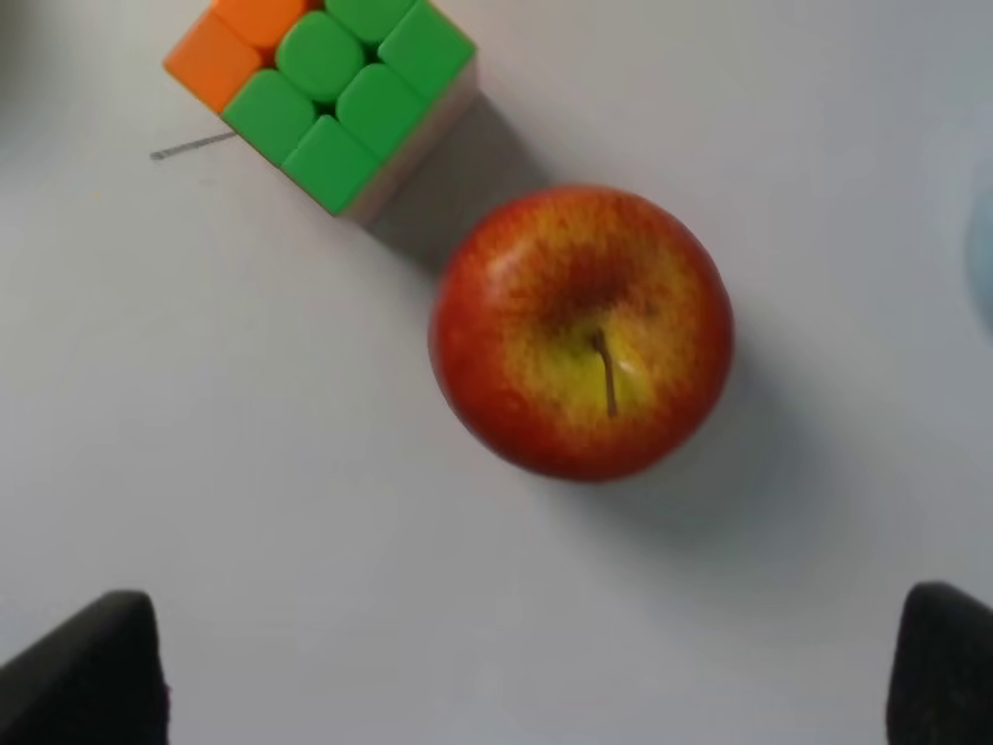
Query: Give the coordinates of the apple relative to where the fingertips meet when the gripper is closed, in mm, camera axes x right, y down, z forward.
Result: (17, -44, 101)
